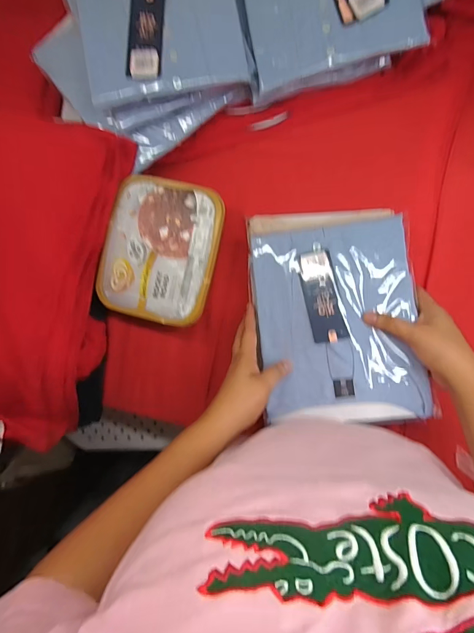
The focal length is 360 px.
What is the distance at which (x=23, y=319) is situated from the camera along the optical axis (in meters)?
0.496

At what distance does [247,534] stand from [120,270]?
39.4 cm

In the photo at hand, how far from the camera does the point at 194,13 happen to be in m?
0.432

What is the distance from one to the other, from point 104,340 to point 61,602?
1.074ft

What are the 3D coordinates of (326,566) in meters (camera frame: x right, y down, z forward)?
(0.051, 0.140, 0.219)

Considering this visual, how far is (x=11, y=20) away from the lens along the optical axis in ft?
1.938

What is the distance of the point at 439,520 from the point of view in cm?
23.3

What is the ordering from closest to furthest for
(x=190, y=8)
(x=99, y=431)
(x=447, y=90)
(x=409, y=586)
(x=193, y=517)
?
(x=409, y=586) → (x=193, y=517) → (x=190, y=8) → (x=447, y=90) → (x=99, y=431)

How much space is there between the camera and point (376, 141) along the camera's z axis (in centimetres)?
53.3

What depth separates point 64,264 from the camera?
0.489 m

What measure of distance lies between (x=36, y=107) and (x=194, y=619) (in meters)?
0.691

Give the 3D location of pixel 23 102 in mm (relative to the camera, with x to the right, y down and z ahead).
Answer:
(-348, -350, 565)

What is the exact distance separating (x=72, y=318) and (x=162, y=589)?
376 millimetres

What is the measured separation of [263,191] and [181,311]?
0.238 meters

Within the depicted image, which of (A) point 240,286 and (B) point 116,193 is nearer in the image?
(B) point 116,193

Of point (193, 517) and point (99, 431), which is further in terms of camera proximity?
point (99, 431)

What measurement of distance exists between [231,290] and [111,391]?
0.259 m

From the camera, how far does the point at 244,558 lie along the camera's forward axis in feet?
0.732

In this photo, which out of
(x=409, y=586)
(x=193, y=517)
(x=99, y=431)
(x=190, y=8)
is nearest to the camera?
(x=409, y=586)

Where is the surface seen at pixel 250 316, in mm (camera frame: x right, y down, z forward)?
(19, -3, 511)

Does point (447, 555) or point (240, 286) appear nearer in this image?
point (447, 555)

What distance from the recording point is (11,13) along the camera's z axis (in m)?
0.591

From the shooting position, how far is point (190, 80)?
1.460 ft
